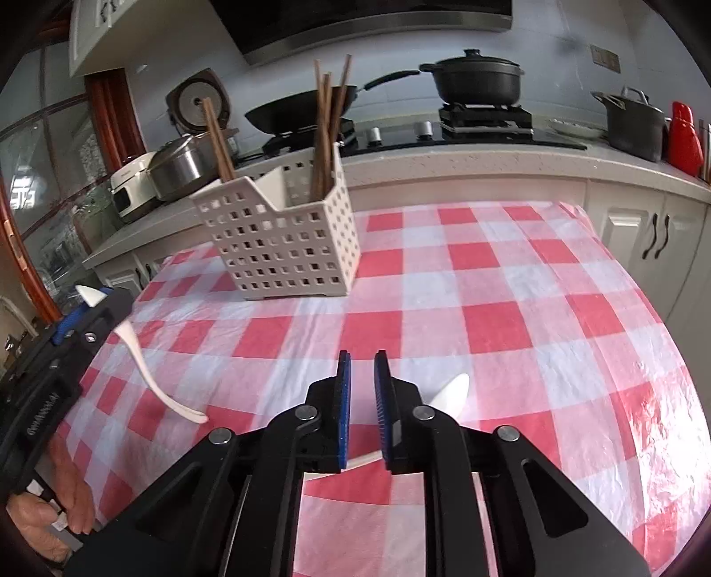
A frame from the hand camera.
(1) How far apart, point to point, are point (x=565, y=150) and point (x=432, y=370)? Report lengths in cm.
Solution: 48.2cm
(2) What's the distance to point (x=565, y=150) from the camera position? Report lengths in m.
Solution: 0.346m
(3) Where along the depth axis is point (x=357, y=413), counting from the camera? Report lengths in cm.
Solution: 18.4cm
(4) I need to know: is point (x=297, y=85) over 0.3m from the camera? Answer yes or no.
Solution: yes
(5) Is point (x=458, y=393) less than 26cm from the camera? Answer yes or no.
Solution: yes
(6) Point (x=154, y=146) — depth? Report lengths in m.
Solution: 0.927m
